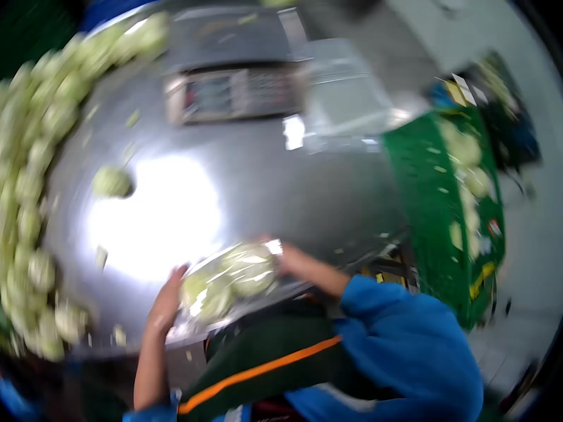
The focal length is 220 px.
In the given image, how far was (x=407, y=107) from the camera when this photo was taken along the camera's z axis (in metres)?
0.746

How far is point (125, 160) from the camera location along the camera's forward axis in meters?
0.429

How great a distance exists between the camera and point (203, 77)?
40.3cm

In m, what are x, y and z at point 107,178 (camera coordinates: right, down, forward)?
(-0.376, -0.069, 0.355)

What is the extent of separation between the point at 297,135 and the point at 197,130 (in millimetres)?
251

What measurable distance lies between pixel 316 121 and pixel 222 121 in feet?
0.837

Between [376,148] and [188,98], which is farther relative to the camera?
[376,148]

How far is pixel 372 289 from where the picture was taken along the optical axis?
13.83 inches

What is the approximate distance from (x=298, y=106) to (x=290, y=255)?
0.365 meters

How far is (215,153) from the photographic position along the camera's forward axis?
49.9 centimetres

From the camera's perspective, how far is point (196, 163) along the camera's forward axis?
497 mm

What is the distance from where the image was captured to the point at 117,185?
380mm

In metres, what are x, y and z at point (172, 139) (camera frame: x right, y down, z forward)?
(-0.266, -0.175, 0.466)

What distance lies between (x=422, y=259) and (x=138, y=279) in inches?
32.97

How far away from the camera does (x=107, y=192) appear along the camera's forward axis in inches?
14.42

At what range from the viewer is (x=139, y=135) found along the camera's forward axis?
444mm

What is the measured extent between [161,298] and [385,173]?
2.163 feet

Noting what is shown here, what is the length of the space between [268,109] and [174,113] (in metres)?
0.225

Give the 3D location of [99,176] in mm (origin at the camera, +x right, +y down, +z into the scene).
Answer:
(-400, -74, 349)

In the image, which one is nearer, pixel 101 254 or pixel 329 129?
pixel 101 254
